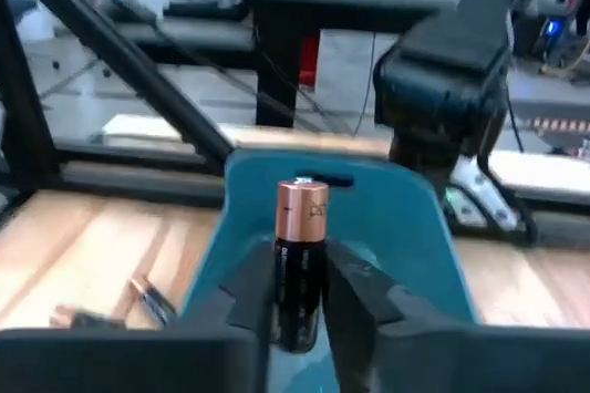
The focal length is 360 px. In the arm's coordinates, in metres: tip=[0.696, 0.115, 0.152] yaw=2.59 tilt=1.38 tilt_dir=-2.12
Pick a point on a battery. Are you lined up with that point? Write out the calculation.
Battery: pixel (302, 193)
Where the gripper would land if lowered straight down: (292, 256)
Gap right in the image ≈ 0.000 m
Gap up in the image ≈ -0.007 m (as if seen from straight overhead; perspective puts the point's pixel above the landing spot)
Image right, in the arm's axes = (cos(yaw), sin(yaw)) = (cos(2.59), sin(2.59)) = (-0.852, 0.524)
Image up, in the arm's axes = (-sin(yaw), cos(yaw)) = (-0.524, -0.852)
Move = gap right × image right + gap up × image up = 0.000 × (-0.852, 0.524) + (-0.007) × (-0.524, -0.852) = (0.004, 0.006) m
New position = tip + move = (0.696, 0.115) + (0.004, 0.006) = (0.700, 0.121) m
Distance to move = √(0.004² + 0.006²) = 0.007 m
Lined up (within 0.02 m)? 0.007 < 0.02, so yes
